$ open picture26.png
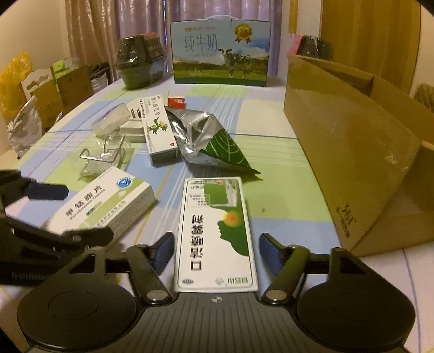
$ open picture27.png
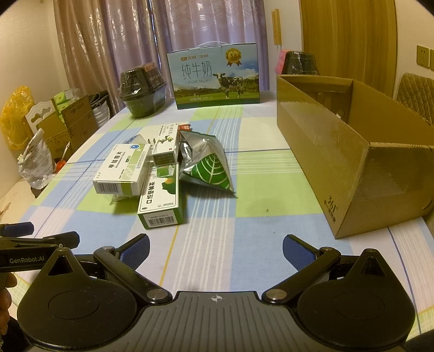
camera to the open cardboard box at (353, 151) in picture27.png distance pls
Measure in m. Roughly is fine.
The camera is separated from the open cardboard box at (353, 151) in picture27.png by 0.16 m.

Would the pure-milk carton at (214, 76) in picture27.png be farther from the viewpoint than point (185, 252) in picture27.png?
Yes

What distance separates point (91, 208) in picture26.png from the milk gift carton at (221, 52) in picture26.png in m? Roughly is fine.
The distance of point (91, 208) in picture26.png from the milk gift carton at (221, 52) in picture26.png is about 0.50 m.

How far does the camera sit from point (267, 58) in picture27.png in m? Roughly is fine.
The z-distance from the camera to point (267, 58) in picture27.png is 1.24 m.

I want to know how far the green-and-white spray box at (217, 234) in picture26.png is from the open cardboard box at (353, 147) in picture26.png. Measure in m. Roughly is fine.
The estimated distance from the open cardboard box at (353, 147) in picture26.png to the green-and-white spray box at (217, 234) in picture26.png is 0.14 m.

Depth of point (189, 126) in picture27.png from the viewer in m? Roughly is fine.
The depth of point (189, 126) in picture27.png is 0.48 m.

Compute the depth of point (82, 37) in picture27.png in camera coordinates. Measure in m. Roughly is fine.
The estimated depth of point (82, 37) in picture27.png from the camera is 1.12 m.

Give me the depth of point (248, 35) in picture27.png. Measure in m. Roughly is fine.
Seen from the camera, point (248, 35) in picture27.png lies at a depth of 1.14 m.

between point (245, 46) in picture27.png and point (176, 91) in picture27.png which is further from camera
Seen from the camera, of point (245, 46) in picture27.png and point (176, 91) in picture27.png the further one is point (176, 91) in picture27.png.

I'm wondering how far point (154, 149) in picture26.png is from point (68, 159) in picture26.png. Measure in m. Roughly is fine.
Point (68, 159) in picture26.png and point (154, 149) in picture26.png sit about 0.18 m from each other.

